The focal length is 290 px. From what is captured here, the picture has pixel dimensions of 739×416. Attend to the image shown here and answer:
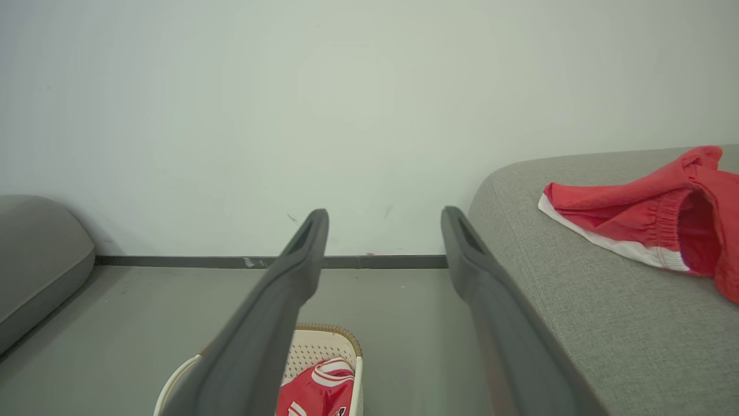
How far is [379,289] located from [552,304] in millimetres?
511

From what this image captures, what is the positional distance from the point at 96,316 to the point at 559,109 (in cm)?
126.6

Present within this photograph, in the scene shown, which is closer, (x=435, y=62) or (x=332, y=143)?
(x=435, y=62)

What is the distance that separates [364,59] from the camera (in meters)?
0.509

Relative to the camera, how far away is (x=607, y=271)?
253 millimetres

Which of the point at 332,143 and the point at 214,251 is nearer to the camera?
the point at 332,143

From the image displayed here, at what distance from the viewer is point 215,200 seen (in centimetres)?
76.1

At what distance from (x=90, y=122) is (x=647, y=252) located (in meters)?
1.080

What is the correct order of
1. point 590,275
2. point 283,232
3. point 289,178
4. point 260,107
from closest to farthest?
1. point 590,275
2. point 260,107
3. point 289,178
4. point 283,232

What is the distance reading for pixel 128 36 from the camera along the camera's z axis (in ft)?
1.834

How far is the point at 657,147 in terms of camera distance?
0.490 m

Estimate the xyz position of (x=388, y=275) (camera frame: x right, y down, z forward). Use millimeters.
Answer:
(52, 188, 768)

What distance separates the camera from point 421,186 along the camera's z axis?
62.8cm

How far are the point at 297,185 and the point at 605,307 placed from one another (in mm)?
603

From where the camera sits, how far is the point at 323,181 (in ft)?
2.188

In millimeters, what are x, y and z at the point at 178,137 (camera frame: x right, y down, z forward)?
(-456, -163, 672)

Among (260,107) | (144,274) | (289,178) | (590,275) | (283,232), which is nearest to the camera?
(590,275)

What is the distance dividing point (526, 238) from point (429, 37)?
0.359m

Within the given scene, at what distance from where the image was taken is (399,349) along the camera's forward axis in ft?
1.933

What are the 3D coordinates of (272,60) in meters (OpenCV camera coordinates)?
(-0.185, -0.276, 0.540)

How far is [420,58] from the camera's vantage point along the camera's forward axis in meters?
0.491

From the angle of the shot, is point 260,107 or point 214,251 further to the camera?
point 214,251

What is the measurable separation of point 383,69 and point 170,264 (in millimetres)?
922
